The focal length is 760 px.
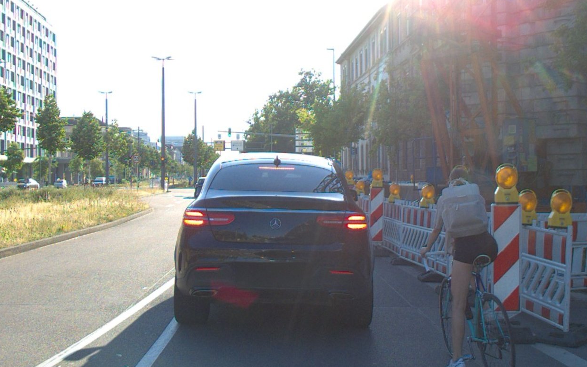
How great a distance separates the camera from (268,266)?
6.94 metres

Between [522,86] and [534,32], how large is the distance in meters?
1.15

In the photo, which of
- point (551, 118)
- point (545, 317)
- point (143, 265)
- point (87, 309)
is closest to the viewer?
point (545, 317)

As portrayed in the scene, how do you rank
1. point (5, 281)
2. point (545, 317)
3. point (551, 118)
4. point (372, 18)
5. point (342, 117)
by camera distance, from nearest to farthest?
point (545, 317) → point (5, 281) → point (551, 118) → point (342, 117) → point (372, 18)

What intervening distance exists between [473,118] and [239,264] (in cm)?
1013

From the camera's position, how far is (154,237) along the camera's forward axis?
18.4 meters

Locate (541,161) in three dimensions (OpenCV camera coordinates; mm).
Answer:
(5169, -440, 15919)

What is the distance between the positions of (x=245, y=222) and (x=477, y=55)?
8.98m

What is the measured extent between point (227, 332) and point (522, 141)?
9.70m

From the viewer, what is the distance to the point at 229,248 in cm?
711

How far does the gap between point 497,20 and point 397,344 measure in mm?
11720

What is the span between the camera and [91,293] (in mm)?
9740

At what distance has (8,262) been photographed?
12.9 metres

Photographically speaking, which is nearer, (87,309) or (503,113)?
(87,309)

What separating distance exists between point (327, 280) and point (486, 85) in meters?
11.6

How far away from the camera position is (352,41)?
207 feet

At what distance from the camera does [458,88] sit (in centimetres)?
1781

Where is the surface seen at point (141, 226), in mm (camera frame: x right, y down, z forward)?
(-4483, 1188, 22520)

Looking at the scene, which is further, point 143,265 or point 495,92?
point 495,92

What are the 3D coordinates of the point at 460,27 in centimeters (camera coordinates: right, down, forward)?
(324, -289, 1480)

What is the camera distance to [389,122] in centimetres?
3063

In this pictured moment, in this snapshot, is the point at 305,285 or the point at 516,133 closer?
the point at 305,285

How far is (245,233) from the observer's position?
23.0 feet
